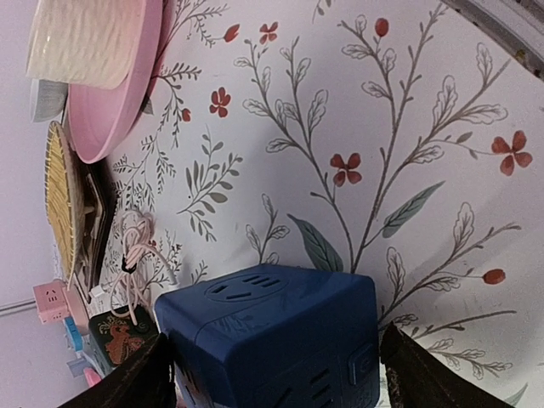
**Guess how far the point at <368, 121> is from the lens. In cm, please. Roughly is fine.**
10 centimetres.

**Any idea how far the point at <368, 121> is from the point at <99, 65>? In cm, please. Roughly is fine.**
19 centimetres.

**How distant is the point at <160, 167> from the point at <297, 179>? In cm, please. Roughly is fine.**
11 centimetres.

